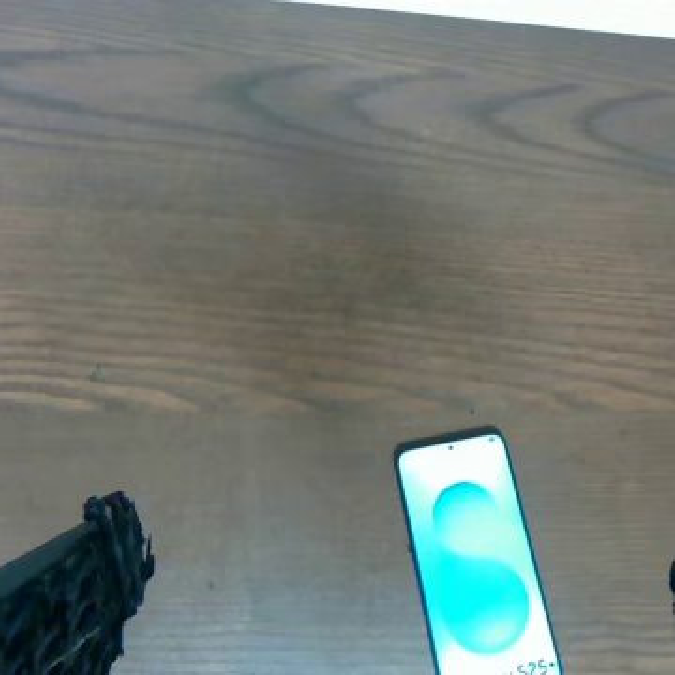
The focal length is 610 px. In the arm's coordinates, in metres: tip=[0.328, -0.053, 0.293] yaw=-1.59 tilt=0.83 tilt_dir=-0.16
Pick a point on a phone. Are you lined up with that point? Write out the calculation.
Phone: pixel (465, 518)
Where the gripper would land if lowered straight down: (329, 566)
Gap right in the picture ~ 0.084 m
Gap up in the picture ~ 0.030 m
Picture right, in the arm's axes = (cos(yaw), sin(yaw)) = (cos(-1.59), sin(-1.59)) = (-0.019, -1.000)
Picture up, in the arm's axes = (-sin(yaw), cos(yaw)) = (1.000, -0.019)
Move = gap right * picture right + gap up * picture up = 0.084 * (-0.019, -1.000) + 0.030 * (1.000, -0.019) = (0.028, -0.085) m
New position = tip + move = (0.328, -0.053) + (0.028, -0.085) = (0.356, -0.138) m
Length of the move = sqrt(0.028**2 + (-0.085)**2) = 0.089 m
Lined up (within 0.02 m)? 0.089 >= 0.02, so no
